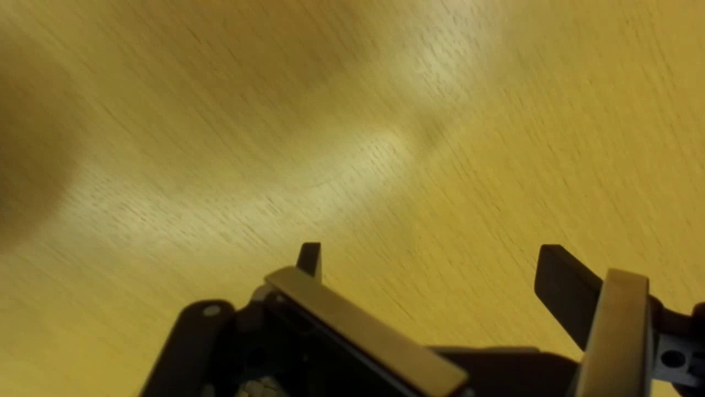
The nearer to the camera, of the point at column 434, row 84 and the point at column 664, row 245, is the point at column 434, row 84.
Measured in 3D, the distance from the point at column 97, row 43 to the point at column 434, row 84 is 7.1 inches.
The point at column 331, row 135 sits 9.4 inches from the camera.
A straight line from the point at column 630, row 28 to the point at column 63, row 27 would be 11.9 inches long.
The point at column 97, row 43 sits 8.3 inches from the camera.
